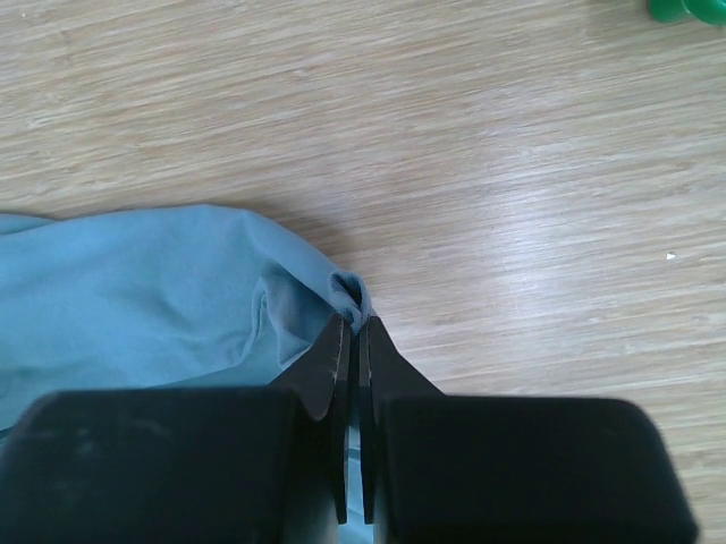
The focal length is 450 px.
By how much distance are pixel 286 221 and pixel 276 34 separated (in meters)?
0.097

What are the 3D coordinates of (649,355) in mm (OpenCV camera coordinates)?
(162, 48, 250)

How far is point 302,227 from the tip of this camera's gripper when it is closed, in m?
0.114

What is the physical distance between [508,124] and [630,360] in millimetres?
151

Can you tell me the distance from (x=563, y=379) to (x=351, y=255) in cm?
14.3

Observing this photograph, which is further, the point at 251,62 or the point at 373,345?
the point at 251,62

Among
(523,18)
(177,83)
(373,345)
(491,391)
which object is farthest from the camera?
(491,391)

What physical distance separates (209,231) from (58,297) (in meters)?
0.105

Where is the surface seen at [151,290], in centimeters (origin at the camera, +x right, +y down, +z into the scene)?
(-12.4, 1.1, 25.7)

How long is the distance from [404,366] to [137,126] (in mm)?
224

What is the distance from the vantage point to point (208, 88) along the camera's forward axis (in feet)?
0.776

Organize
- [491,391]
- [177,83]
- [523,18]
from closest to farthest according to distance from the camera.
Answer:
[523,18]
[177,83]
[491,391]

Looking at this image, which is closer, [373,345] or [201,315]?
[373,345]

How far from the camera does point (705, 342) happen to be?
24.6 cm

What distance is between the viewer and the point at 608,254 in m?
0.239

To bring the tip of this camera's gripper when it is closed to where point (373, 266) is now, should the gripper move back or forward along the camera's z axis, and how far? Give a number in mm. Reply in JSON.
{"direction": "forward", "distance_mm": 102}

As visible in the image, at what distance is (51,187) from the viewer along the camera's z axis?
10.11 inches

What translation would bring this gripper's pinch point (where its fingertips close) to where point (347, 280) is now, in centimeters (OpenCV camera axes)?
(-0.3, -1.5, 1.2)

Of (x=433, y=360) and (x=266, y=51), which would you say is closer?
(x=266, y=51)

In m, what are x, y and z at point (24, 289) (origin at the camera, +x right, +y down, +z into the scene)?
(-0.205, 0.011, 0.265)

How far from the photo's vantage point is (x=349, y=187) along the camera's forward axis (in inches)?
9.55

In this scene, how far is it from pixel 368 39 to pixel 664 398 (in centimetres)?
26.0

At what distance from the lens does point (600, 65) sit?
8.59 inches

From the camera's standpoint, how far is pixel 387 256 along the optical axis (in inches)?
9.83

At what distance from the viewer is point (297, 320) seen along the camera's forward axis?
241mm

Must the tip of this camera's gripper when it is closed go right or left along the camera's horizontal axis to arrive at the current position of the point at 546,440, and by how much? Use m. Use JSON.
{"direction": "right", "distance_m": 0.016}

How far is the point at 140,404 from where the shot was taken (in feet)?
0.111
